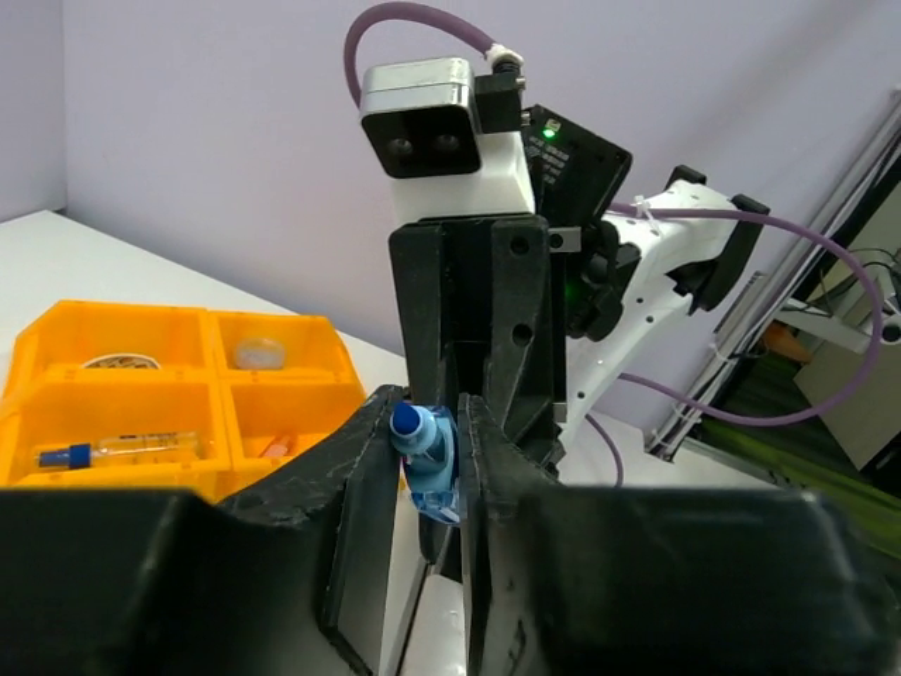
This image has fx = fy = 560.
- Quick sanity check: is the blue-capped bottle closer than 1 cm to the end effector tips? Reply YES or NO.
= NO
